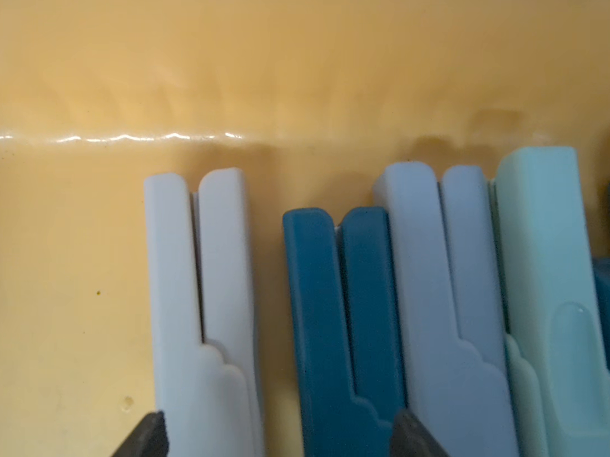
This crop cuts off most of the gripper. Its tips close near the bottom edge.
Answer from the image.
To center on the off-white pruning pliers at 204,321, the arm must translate left.
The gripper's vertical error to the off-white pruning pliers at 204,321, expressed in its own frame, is 5 mm up.
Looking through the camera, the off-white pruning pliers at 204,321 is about 124 mm away.
